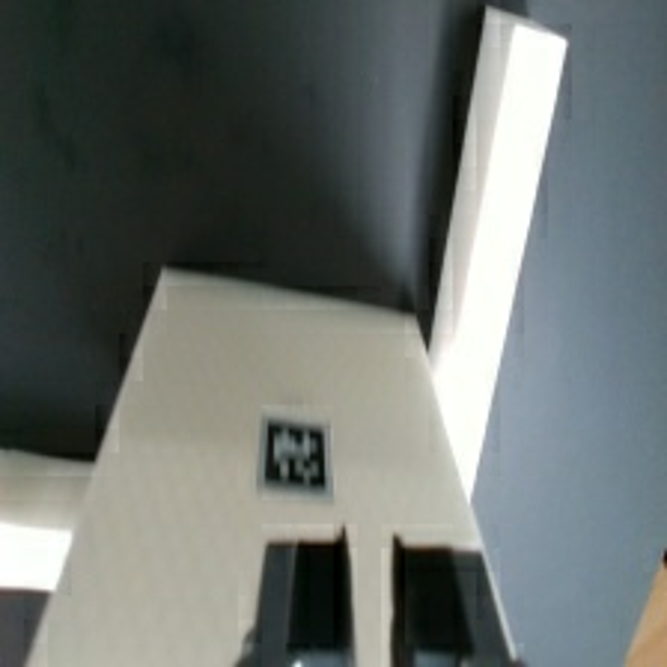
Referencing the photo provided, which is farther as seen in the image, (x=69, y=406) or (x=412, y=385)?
(x=69, y=406)

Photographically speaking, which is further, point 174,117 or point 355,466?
point 174,117

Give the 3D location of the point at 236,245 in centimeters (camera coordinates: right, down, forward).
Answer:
(-4.6, -2.1, 21.4)

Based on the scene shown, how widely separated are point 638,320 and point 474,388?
0.339ft

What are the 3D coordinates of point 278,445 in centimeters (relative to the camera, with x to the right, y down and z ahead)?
(-2.0, 2.2, 15.6)

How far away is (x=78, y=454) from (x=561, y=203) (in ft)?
0.804

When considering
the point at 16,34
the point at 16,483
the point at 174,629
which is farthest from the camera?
the point at 16,483

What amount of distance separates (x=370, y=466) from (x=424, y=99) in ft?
0.321

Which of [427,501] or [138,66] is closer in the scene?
[427,501]

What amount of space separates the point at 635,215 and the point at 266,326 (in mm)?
179

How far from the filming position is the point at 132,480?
13.5cm

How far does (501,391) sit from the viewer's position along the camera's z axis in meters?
0.248

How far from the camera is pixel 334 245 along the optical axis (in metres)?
0.218

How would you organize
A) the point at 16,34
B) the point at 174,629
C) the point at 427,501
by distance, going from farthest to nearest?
the point at 16,34 → the point at 427,501 → the point at 174,629

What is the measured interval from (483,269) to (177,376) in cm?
12.2

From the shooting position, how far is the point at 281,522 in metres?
0.136

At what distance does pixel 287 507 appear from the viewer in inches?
5.50

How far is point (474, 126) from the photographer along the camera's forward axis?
0.653 ft

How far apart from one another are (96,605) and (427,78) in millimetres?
163

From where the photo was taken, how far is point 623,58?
0.207 metres

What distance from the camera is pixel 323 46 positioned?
7.69 inches

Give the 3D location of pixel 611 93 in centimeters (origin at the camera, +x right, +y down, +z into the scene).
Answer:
(12.2, -5.9, 21.1)

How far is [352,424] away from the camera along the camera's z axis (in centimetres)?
16.9
